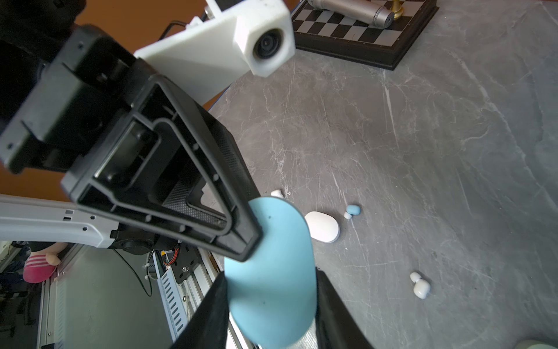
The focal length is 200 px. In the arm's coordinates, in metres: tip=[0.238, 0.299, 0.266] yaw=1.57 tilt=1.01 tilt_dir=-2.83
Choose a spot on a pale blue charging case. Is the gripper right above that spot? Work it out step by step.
Pale blue charging case: pixel (271, 271)
Spot straight below the gripper: (274, 282)
Offset right in the image ≈ 0.007 m
Offset up in the image ≈ 0.004 m
Image right, in the arm's axes = (cos(yaw), sin(yaw)) = (cos(1.57), sin(1.57)) = (0.001, 1.000)
Image up, in the arm's axes = (-sin(yaw), cos(yaw)) = (-1.000, 0.001)
Move = offset right × image right + offset up × image up = 0.007 × (0.001, 1.000) + 0.004 × (-1.000, 0.001) = (-0.004, 0.007) m
Goal = tip + move = (0.238, 0.299) + (-0.004, 0.007) = (0.234, 0.306) m
Length of the move = √((-0.004)² + 0.007²) = 0.008 m
Lined up (within 0.02 m)? 0.008 < 0.02, so yes
